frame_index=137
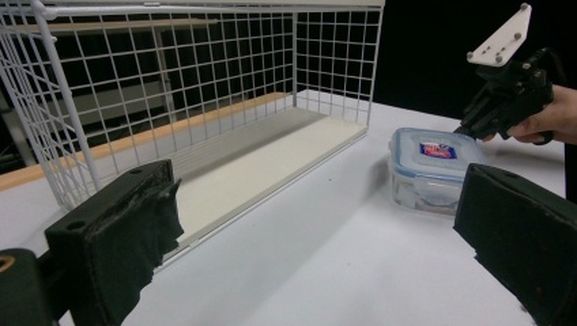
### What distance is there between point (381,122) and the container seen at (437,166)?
About 26.6 cm

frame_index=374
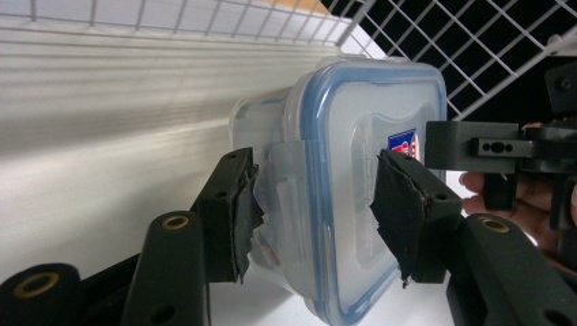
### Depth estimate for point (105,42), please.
About 16.5 cm

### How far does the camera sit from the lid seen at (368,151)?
About 11.3 cm

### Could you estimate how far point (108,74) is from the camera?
About 15.4 cm

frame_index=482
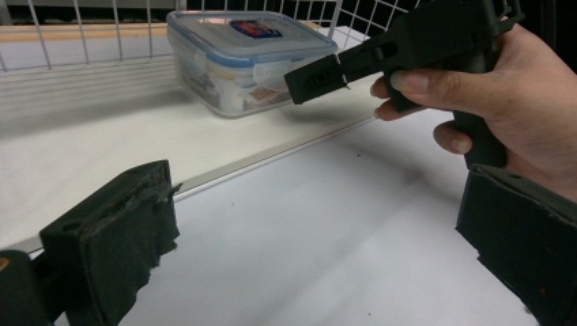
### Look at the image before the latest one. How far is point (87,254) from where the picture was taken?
About 10.6 cm

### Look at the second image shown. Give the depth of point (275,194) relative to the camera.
About 9.7 cm

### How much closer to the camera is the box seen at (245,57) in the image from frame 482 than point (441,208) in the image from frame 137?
9.5 cm

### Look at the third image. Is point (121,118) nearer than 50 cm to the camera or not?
Yes

